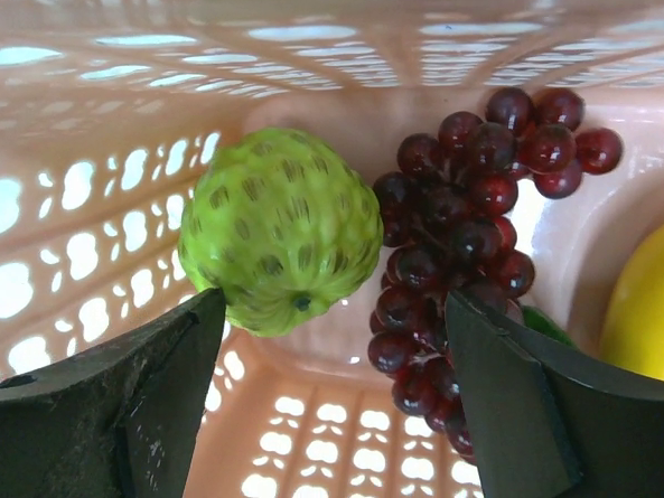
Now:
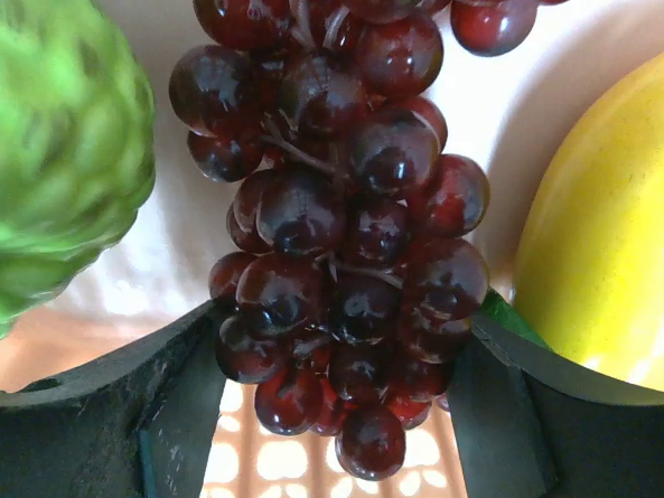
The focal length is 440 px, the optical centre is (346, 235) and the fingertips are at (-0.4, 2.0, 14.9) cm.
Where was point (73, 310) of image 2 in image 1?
[287, 349]
